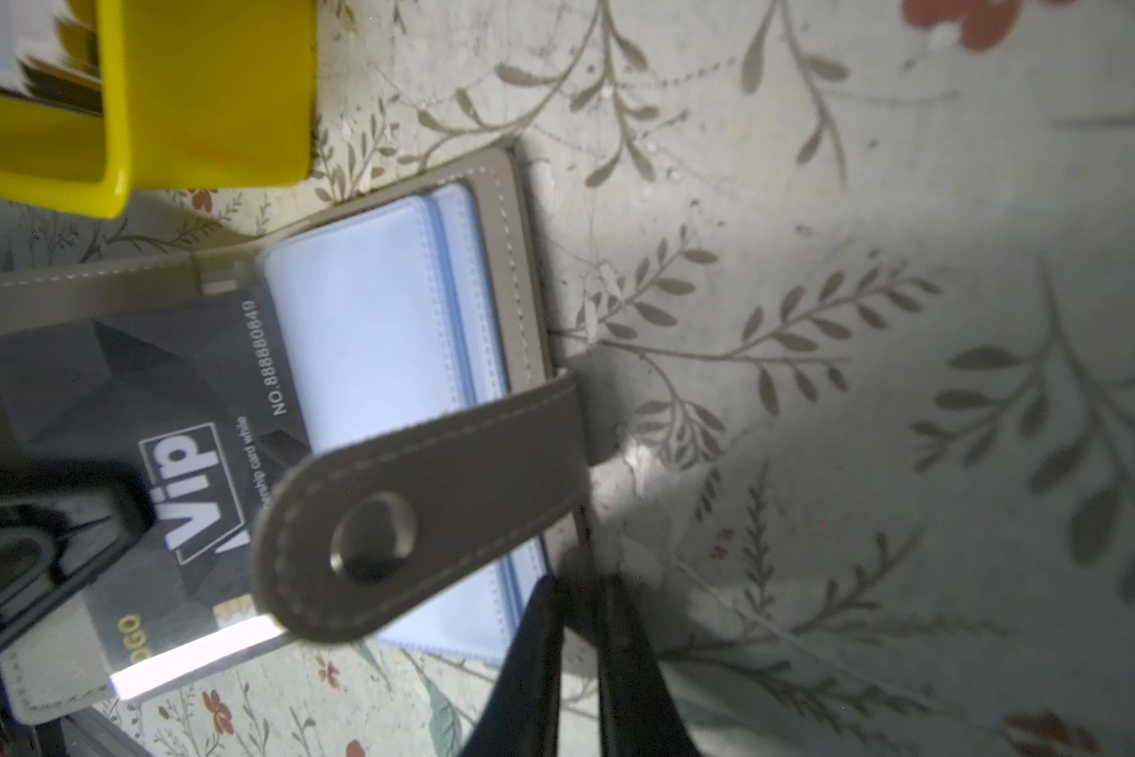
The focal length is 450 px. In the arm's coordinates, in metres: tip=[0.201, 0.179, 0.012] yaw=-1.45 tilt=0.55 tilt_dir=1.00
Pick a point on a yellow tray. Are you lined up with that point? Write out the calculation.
Yellow tray: at (207, 15)
Spot straight below the gripper: (582, 596)
Error right in the picture: about -0.062 m
Error up in the picture: about 0.107 m
Picture right, in the arm's axes = (cos(yaw), sin(yaw)) = (cos(-1.45), sin(-1.45)) = (0.121, -0.993)
Picture up, in the arm's axes = (-sin(yaw), cos(yaw)) = (0.993, 0.121)
Move = error right * picture right + error up * picture up = -0.062 * (0.121, -0.993) + 0.107 * (0.993, 0.121) = (0.099, 0.075) m
New position = tip + move = (0.201, 0.179) + (0.099, 0.075) = (0.300, 0.254) m
Distance to move = sqrt(0.099^2 + 0.075^2) = 0.124 m
Lined up (within 0.02 m)? 0.124 >= 0.02, so no
